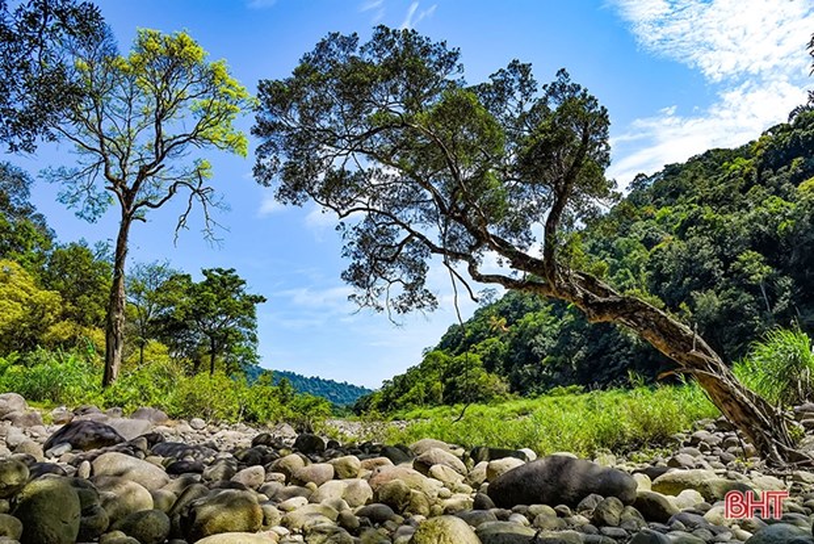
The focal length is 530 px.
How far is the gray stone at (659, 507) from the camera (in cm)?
382.4
